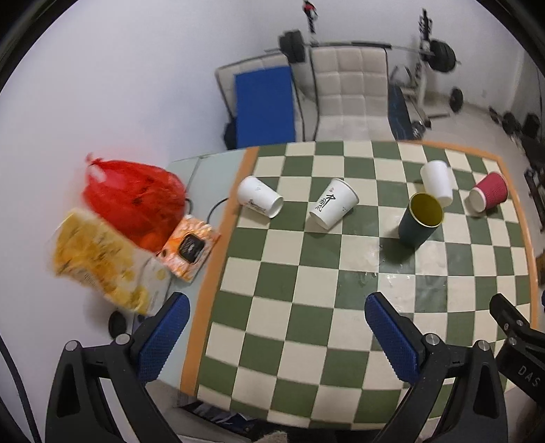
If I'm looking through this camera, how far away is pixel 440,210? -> Its depth is about 27.7 centimeters.
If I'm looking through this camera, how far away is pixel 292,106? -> Its depth is about 88.0 centimeters.
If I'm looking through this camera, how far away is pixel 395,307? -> Its depth is about 31.2 centimeters.
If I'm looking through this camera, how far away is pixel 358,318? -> Its depth is about 32.3 centimeters.
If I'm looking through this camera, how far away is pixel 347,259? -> Its depth is about 37.9 centimeters.
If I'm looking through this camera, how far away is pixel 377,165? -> Its depth is about 46.3 centimeters.
